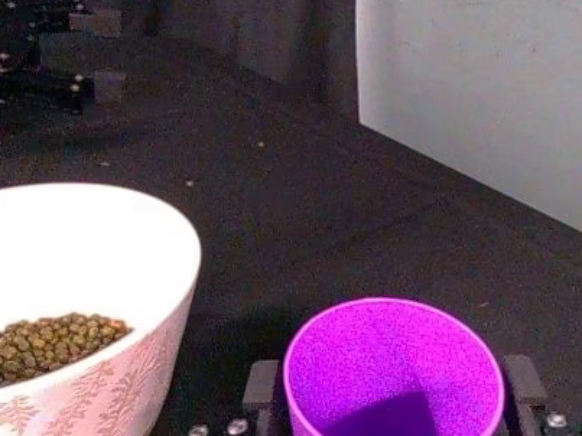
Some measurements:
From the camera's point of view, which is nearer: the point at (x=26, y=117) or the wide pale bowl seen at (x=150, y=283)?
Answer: wide pale bowl seen at (x=150, y=283)
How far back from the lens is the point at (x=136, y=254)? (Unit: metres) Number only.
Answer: 0.270
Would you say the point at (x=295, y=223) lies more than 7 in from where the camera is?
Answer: yes
